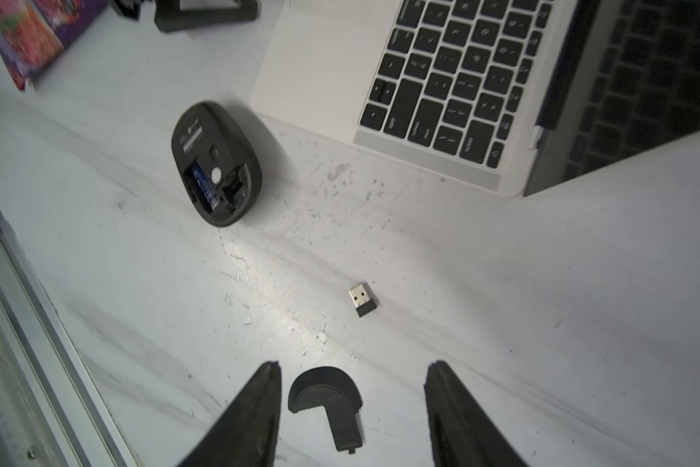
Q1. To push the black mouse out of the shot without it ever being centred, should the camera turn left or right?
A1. right

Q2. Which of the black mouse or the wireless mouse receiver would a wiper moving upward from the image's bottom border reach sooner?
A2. the wireless mouse receiver

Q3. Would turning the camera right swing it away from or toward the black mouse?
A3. away from

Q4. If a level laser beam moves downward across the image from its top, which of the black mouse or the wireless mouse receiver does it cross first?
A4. the black mouse

